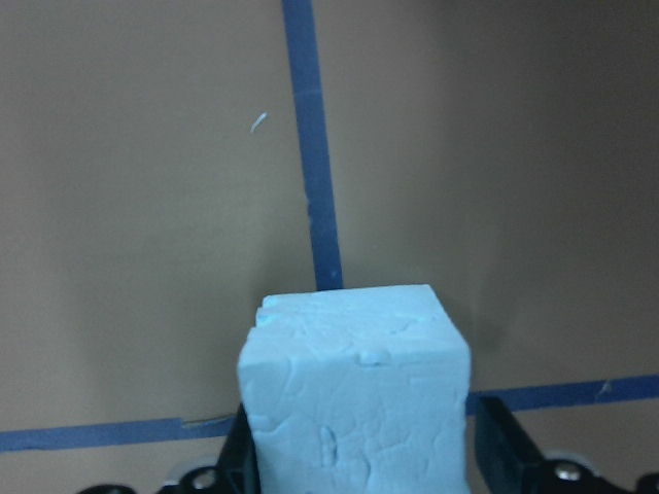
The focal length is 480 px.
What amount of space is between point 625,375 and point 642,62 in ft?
0.375

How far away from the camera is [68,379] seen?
18.9cm

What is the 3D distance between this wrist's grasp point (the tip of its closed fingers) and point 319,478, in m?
0.038

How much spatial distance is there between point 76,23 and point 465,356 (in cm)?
16.4

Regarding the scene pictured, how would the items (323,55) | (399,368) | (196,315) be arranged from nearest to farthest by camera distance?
(399,368)
(323,55)
(196,315)

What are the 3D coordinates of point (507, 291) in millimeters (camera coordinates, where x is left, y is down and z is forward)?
(-65, 16, 177)

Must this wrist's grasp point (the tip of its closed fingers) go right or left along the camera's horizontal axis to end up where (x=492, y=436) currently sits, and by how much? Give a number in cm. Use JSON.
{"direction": "right", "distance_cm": 3.3}

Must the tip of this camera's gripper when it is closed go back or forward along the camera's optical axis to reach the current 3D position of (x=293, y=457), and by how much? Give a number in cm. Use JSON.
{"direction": "back", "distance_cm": 3.5}

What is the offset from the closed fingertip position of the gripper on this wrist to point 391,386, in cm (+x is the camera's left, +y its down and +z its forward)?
(-0.3, -2.3, -4.0)

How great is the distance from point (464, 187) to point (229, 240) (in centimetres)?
8.7

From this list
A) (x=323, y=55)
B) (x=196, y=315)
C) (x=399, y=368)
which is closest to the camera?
(x=399, y=368)

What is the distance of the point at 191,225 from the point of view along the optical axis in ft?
0.573

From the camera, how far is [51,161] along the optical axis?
0.171 m

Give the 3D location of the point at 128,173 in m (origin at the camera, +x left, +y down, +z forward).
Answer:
(0.073, -0.027, 0.171)

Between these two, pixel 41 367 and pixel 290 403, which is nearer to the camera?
pixel 290 403

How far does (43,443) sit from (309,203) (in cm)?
14.8

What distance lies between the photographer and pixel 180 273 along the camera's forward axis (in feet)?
0.586

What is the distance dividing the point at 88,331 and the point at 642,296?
8.26 inches

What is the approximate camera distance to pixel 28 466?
19.7 centimetres

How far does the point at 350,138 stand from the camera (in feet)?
0.547

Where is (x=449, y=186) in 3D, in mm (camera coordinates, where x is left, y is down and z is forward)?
(-42, -22, 170)

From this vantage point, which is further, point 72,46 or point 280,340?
point 72,46

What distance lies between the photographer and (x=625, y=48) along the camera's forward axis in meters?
0.159

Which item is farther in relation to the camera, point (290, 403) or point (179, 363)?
point (179, 363)

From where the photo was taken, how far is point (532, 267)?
175 mm

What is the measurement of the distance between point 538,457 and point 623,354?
0.091 meters

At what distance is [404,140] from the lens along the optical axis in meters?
0.167
